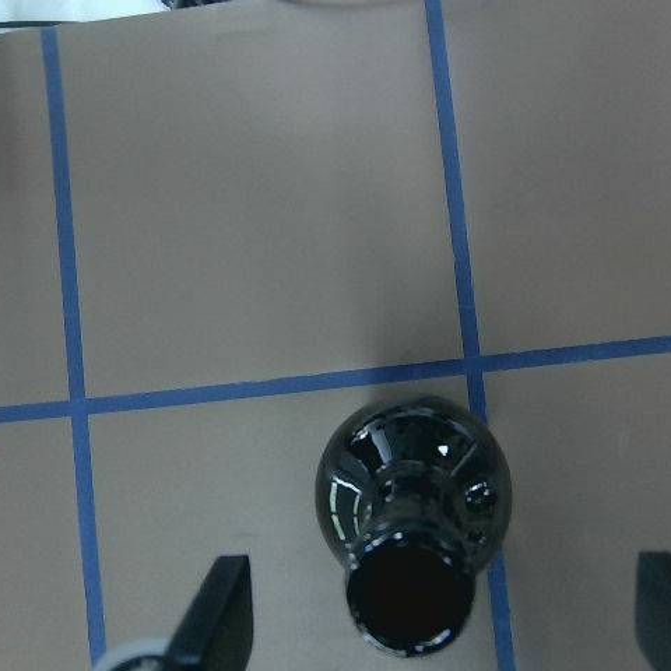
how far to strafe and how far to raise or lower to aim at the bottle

0.6 centimetres to the left, then 1.3 centimetres up

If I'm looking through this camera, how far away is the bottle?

~18.2 centimetres

